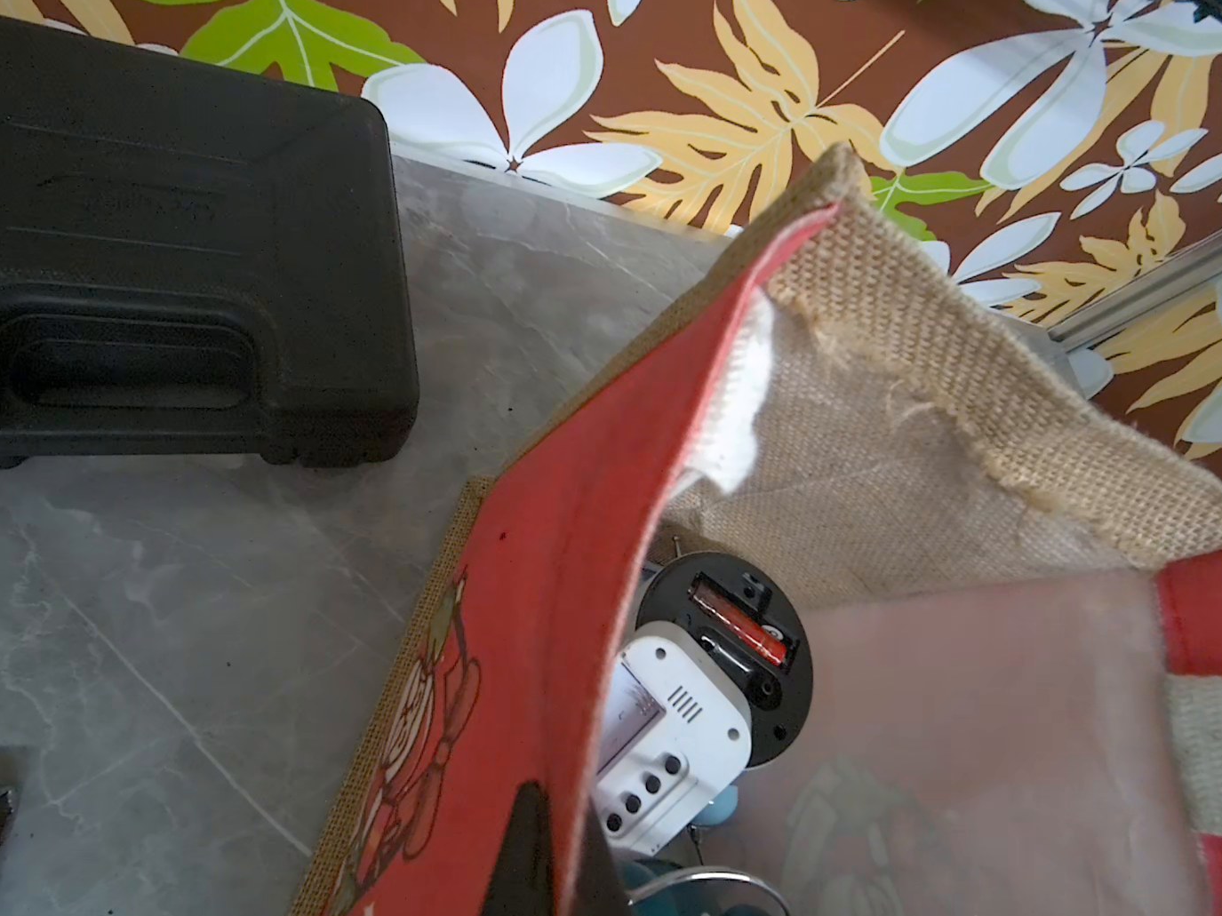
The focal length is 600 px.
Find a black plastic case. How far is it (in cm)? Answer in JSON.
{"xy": [64, 246], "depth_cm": 23.9}
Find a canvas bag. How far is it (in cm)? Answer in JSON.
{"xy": [1071, 816], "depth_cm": 18.8}
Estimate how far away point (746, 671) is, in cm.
25.5
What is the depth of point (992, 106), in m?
0.460
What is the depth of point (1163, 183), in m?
0.549
